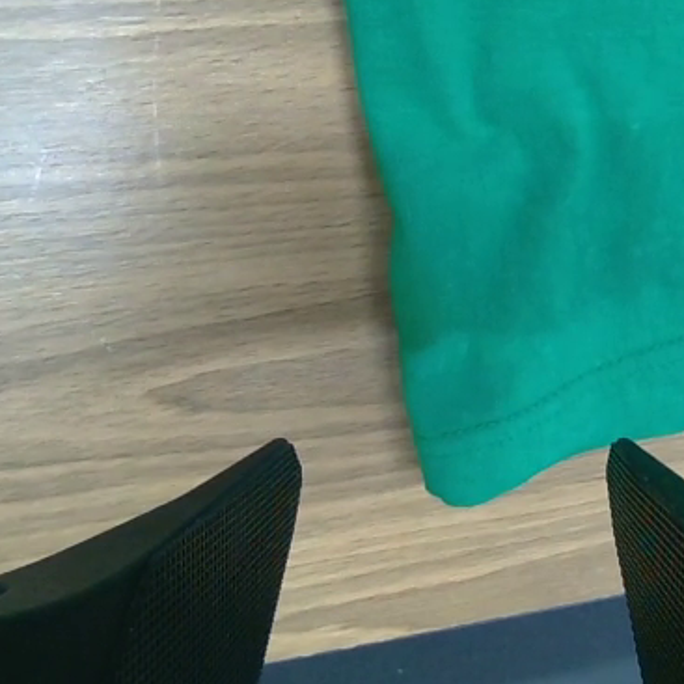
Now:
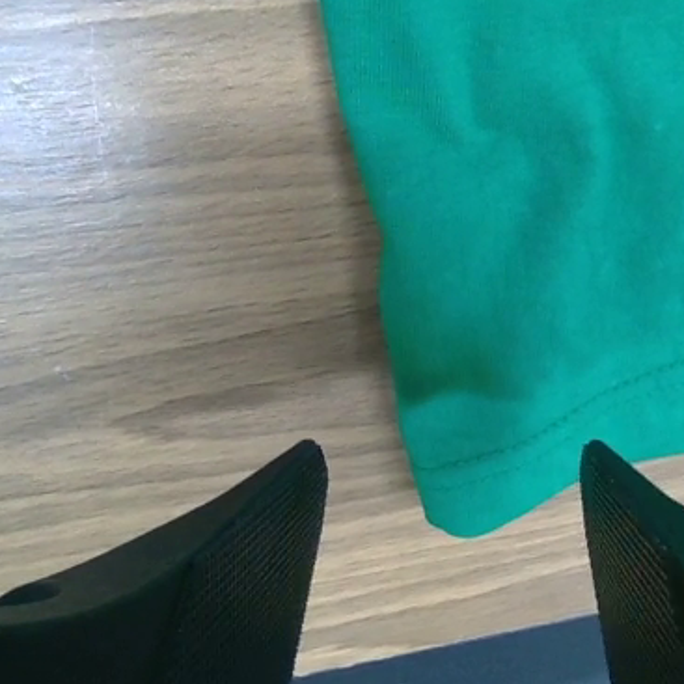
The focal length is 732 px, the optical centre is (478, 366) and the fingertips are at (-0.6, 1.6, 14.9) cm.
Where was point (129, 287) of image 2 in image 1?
[173, 266]
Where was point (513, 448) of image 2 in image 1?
[507, 419]
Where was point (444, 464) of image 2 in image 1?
[445, 433]
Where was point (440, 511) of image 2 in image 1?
[440, 480]
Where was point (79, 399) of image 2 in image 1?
[119, 370]
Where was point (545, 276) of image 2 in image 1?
[536, 260]
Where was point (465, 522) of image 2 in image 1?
[463, 491]
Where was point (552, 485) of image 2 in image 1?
[544, 458]
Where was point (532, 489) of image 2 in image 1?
[525, 460]
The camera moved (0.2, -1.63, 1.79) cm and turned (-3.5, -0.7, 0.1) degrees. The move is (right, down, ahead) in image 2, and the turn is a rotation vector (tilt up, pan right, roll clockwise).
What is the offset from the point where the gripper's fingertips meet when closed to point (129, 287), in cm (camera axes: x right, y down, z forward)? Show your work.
Same point in image 1: (173, 266)
Lens distortion: small
Corrected for the turn = (173, 266) rotated by (3.5, 0.7, -0.1) degrees = (180, 221)
Disparity in y = 221 − 287 = -66 px
Pixels from centre = 221 − 366 = -145 px
Depth = (focal length × move down − pixels from centre × move ahead) / disparity = (732 × (-1.63) − (-145) × 1.79) / (-66) = (-1193.16 − (-259.55)) / (-66) = -933.61 / (-66) = 14.1 cm
Right of the camera = (x − centre x) × depth / focal length = (129 − 478) × 14.1 / 732 = -6.7 cm
Down from the camera = (y − centre y) × depth / focal length = (287 − 366) × 14.1 / 732 = -1.5 cm
Offset = (right, down, depth) − fingertips = (-6.7, -1.5, 14.1) − (-0.6, 1.6, 14.9) = (-6.1, -3.1, -0.8) cm
Between the fingers? no
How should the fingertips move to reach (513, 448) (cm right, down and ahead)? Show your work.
Same point in image 1: (507, 419)
Lens distortion: small
Corrected for the turn = (507, 419) rotated by (3.5, 0.7, -0.1) degrees = (516, 374)
Disparity in y = 374 − 448 = -74 px
Pixels from centre = 374 − 366 = 8 px
Depth = (focal length × move down − pixels from centre × move ahead) / disparity = (732 × (-1.63) − 8 × 1.79) / (-74) = (-1193.16 − 14.32) / (-74) = -1207.48 / (-74) = 16.3 cm
Right of the camera = (x − centre x) × depth / focal length = (513 − 478) × 16.3 / 732 = 0.8 cm
Down from the camera = (y − centre y) × depth / focal length = (448 − 366) × 16.3 / 732 = 1.8 cm
Offset = (right, down, depth) − fingertips = (0.8, 1.8, 16.3) − (-0.6, 1.6, 14.9) = (1.4, 0.2, 1.4) cm
Between the fingers? maybe
